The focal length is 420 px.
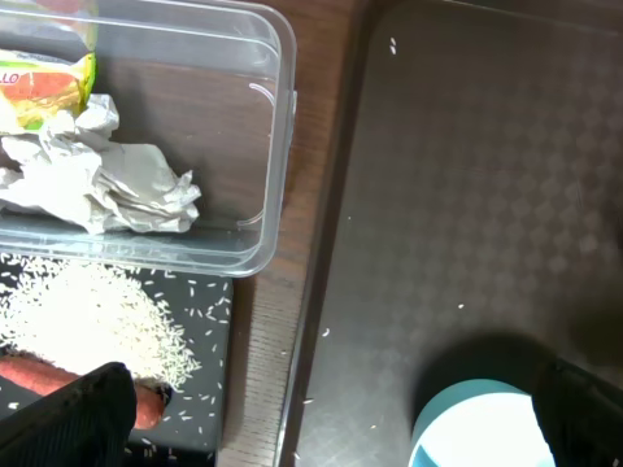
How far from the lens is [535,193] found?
0.967 feet

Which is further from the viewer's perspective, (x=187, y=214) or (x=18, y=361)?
(x=18, y=361)

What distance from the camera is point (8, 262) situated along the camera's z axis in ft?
1.051

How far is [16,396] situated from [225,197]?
22.2 cm

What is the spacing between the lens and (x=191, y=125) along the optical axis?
304mm

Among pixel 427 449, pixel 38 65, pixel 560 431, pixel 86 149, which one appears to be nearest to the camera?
pixel 560 431

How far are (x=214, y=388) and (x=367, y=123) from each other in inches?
8.90

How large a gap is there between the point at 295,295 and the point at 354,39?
0.187m

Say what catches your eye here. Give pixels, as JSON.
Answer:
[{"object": "clear tub", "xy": [264, 156]}]

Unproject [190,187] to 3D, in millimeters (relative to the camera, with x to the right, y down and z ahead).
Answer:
(-81, -31, 286)

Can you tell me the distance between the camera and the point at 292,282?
312mm

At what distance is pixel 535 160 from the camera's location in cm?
29.3

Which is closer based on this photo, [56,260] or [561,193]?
[561,193]

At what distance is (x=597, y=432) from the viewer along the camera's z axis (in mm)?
72

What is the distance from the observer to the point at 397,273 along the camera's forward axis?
306 mm

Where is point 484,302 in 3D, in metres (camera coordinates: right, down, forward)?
(0.128, 0.051, 0.304)

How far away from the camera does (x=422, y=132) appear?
29.6 centimetres

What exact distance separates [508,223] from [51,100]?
0.327 metres
